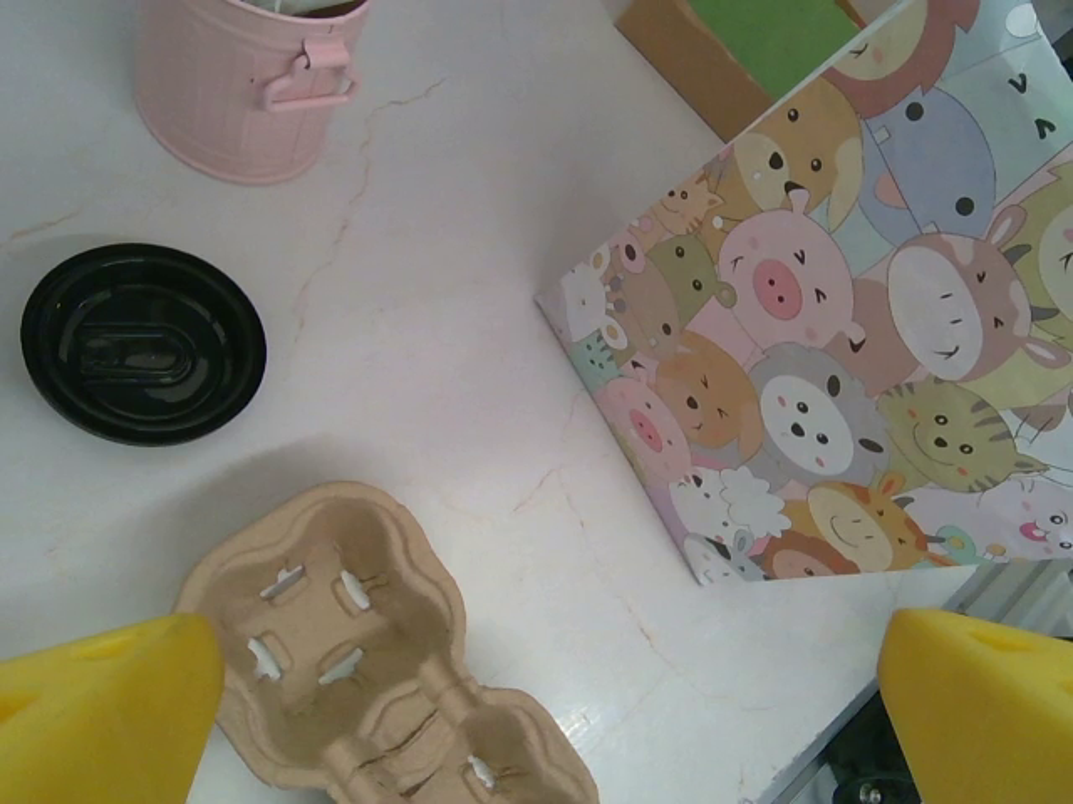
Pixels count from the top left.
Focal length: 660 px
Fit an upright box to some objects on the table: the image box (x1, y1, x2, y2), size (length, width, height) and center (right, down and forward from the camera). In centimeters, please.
black oval dish: [22, 245, 267, 446]; [8.6, 8.5, 2.8]; [-16.6, -2.3, 28.4] cm

